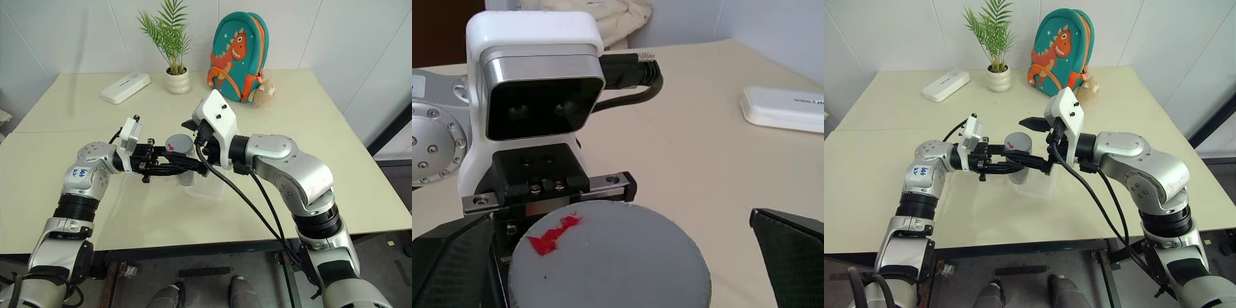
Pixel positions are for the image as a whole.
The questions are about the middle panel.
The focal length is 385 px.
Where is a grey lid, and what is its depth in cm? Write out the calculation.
Position in the image: (611, 272)
Edge pixels: (510, 290), (710, 290)
Size in pixels = 710 - 510 = 200 px
True size ≈ 4.7 cm
Depth = focal length · true size / size in pixels = 385 · 4.7 / 200 = 9.0 cm
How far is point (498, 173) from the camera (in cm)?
16.1
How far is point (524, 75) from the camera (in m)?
0.12
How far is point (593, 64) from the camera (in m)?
0.14
